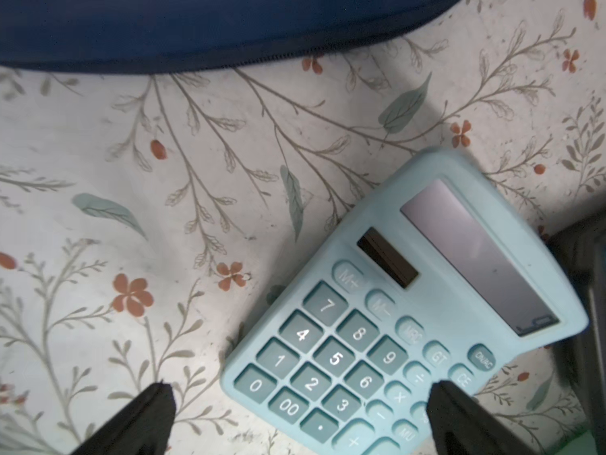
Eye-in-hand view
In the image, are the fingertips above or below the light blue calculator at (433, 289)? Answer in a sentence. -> In the image, the fingertips are below the light blue calculator at (433, 289).
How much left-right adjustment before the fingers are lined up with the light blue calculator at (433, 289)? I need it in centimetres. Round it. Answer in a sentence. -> My estimate is 6 cm to the right.
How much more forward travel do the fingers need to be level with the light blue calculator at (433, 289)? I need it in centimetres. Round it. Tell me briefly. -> Close to 4 cm.
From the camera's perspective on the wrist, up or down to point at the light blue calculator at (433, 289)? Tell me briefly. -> Looks like up.
